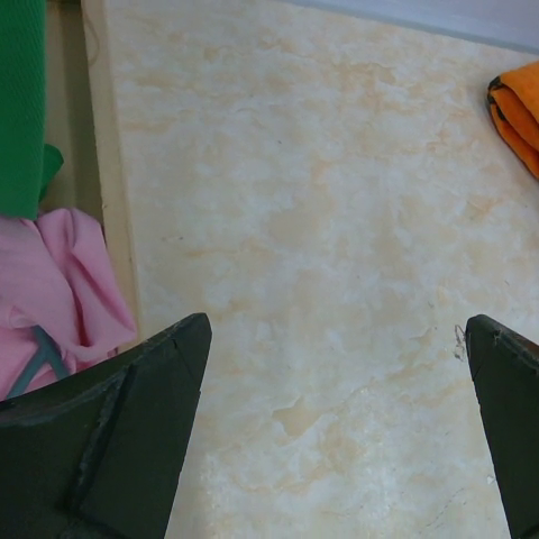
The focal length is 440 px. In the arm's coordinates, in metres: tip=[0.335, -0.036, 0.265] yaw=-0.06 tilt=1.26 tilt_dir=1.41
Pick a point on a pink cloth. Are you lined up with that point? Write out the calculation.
Pink cloth: pixel (42, 272)
Where the gripper would land if lowered straight down: (254, 393)
Offset right in the picture ≈ -0.145 m
Offset up in the picture ≈ 0.057 m
Picture right, in the arm's axes = (cos(yaw), sin(yaw)) = (cos(-0.06), sin(-0.06)) = (0.998, -0.060)
Picture up, in the arm's axes = (-sin(yaw), cos(yaw)) = (0.060, 0.998)
Move = offset right × picture right + offset up × picture up = -0.145 × (0.998, -0.060) + 0.057 × (0.060, 0.998) = (-0.141, 0.066) m
Target = tip + move = (0.335, -0.036) + (-0.141, 0.066) = (0.194, 0.030) m
Distance to move = √((-0.141)² + 0.066²) = 0.156 m
Lined up (within 0.02 m)? 0.156 ≥ 0.02, so no
